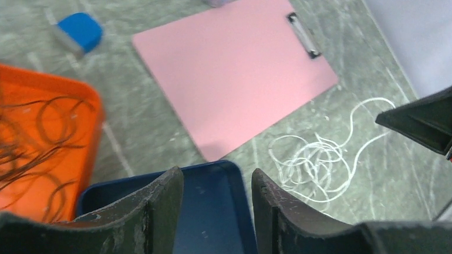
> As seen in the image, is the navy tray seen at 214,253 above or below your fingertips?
below
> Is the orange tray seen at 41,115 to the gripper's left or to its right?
left
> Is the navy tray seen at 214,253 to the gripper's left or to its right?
left
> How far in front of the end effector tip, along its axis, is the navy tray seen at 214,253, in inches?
approx. 0.7in
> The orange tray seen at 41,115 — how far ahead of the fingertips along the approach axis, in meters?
approx. 0.133m
